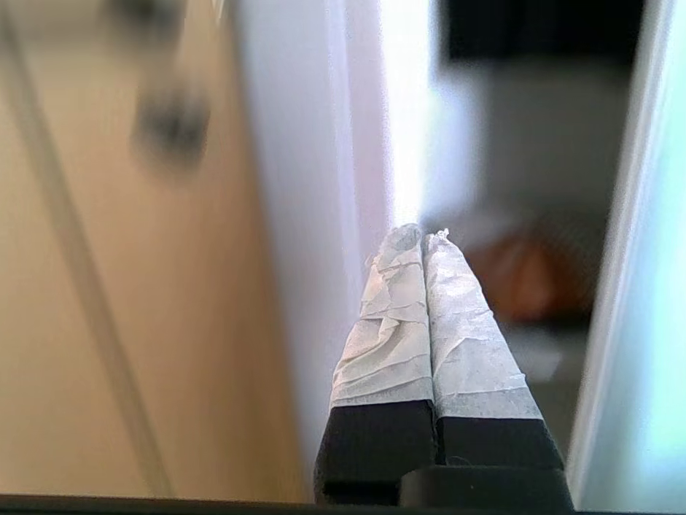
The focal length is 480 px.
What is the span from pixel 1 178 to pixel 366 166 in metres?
0.326

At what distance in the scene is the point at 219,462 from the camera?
20.70 inches

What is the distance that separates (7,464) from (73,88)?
1.411 ft

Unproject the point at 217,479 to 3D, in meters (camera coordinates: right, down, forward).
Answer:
(-0.141, 0.252, 0.538)

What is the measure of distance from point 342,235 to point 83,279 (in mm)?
256

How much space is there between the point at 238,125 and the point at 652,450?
0.762m

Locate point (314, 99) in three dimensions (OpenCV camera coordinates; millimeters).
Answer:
(-27, -155, 471)

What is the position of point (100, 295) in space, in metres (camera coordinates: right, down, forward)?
(-0.224, 0.036, 0.451)

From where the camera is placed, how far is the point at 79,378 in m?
0.491

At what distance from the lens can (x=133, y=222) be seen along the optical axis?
41.9 centimetres

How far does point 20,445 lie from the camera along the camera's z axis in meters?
0.532

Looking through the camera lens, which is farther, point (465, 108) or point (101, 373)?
point (465, 108)

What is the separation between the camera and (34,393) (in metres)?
0.502

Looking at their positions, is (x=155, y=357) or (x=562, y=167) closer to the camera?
(x=155, y=357)

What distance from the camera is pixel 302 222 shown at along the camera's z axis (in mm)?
527

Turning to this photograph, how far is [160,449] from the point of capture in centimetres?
52.3

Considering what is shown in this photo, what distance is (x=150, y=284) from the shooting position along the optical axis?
44.1 cm

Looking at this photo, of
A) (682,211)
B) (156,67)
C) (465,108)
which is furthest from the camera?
(465,108)

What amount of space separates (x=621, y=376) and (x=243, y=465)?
521 mm

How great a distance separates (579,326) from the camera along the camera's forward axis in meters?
0.777

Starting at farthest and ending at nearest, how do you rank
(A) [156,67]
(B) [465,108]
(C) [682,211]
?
(B) [465,108] > (C) [682,211] > (A) [156,67]

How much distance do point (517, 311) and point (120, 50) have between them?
64.8 cm
